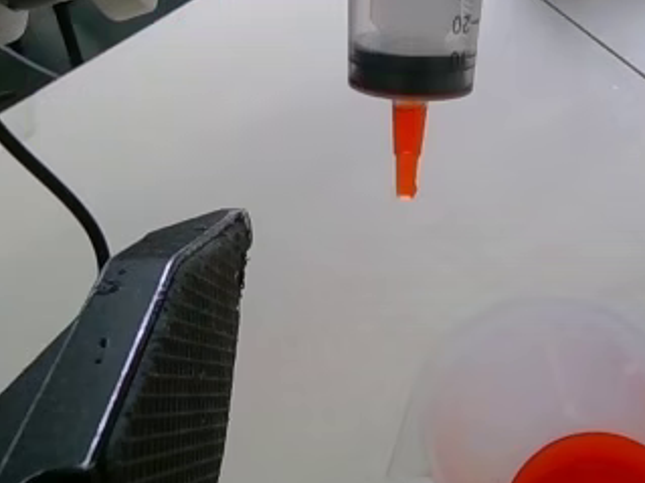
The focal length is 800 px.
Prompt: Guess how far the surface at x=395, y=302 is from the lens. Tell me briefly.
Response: Relative to the camera, the surface at x=395, y=302 sits at a depth of 349 millimetres.

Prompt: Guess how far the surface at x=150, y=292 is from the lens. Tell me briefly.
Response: Relative to the camera, the surface at x=150, y=292 sits at a depth of 75 millimetres.

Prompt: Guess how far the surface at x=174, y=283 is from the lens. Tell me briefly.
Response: Relative to the camera, the surface at x=174, y=283 sits at a depth of 78 millimetres.

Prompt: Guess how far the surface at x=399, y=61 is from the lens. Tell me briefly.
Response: Relative to the camera, the surface at x=399, y=61 sits at a depth of 195 millimetres.

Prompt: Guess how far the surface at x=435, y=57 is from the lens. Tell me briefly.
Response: Relative to the camera, the surface at x=435, y=57 sits at a depth of 194 millimetres.

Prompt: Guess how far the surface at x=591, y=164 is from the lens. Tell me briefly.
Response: Relative to the camera, the surface at x=591, y=164 sits at a depth of 352 millimetres.

